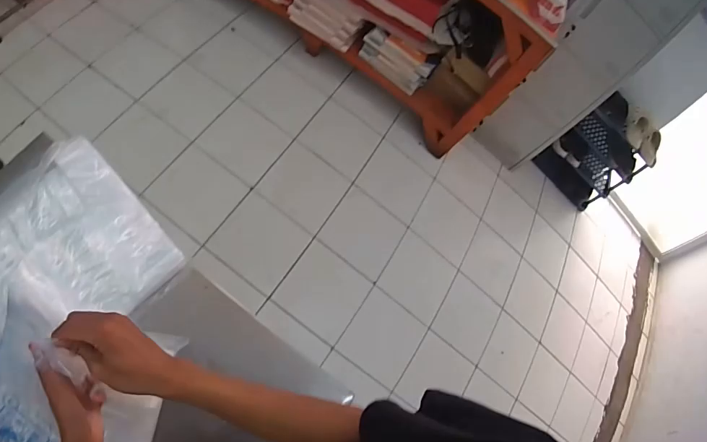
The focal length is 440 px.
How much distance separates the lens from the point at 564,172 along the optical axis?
2274 millimetres

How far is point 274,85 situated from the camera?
6.114 feet

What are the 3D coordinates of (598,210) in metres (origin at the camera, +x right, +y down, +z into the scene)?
(1.598, -0.037, 2.526)

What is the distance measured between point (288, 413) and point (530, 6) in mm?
1473

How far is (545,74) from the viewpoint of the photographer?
1.766 metres

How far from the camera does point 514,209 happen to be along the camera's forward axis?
2.163 metres

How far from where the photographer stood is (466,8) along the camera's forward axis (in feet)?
5.518

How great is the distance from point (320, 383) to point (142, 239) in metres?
0.354

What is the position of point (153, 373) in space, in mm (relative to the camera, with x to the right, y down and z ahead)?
(-187, 154, 385)

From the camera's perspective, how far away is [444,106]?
1.873 meters

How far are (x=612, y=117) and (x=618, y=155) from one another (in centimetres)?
32.0

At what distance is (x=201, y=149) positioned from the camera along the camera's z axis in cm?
165.0

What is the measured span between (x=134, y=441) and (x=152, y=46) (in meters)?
1.750

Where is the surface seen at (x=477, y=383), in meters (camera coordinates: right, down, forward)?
(0.565, 0.678, 1.759)

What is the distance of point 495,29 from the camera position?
172.4 centimetres

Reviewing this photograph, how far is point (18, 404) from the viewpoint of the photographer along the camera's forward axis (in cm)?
41.6
